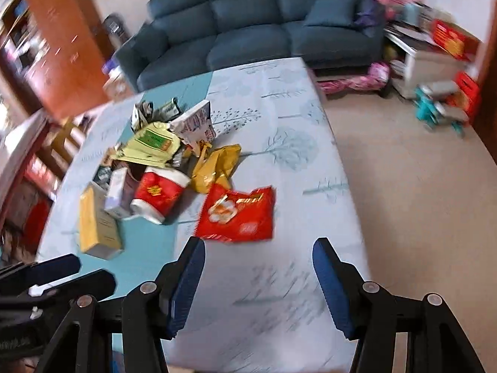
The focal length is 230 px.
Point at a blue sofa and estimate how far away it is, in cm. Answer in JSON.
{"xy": [247, 19], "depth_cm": 180.2}
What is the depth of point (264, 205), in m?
0.357
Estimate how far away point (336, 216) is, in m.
0.334
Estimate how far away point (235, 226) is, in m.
0.340
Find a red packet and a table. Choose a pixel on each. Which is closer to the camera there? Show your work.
Red packet: pixel (236, 214), depth ≈ 35.2 cm
Table: pixel (285, 124), depth ≈ 46.2 cm
Compare the depths: 35.2 < 46.2
Closer to the camera: red packet
